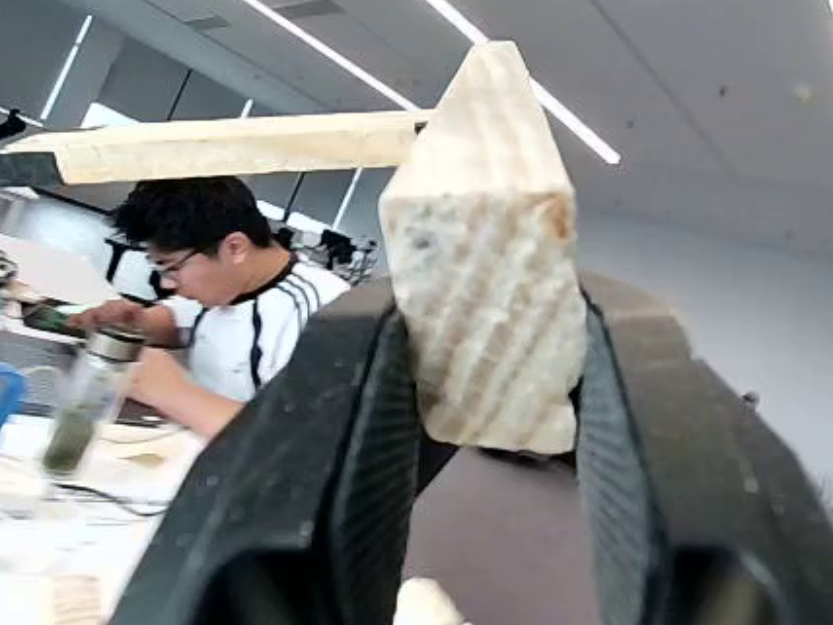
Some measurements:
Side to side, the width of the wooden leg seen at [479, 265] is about 2.5 centimeters.
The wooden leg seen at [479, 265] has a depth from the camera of 7.8 centimeters.
